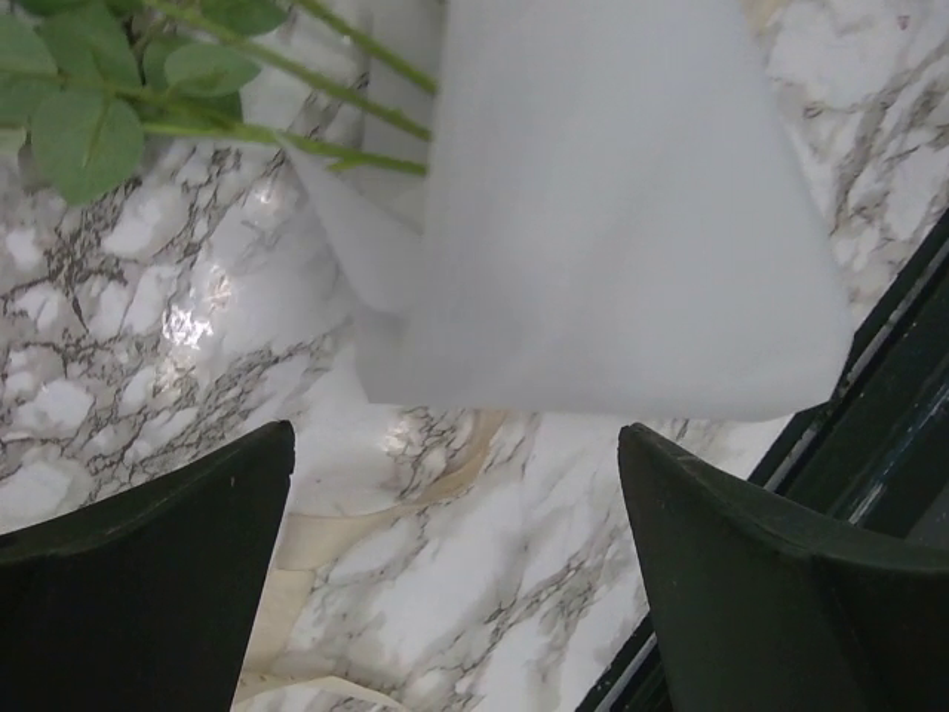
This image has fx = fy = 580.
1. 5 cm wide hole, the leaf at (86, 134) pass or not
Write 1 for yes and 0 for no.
1
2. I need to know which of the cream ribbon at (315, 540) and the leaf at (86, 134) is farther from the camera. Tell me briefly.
Looks like the cream ribbon.
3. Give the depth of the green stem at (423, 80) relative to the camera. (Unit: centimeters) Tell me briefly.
25.8 cm, roughly.
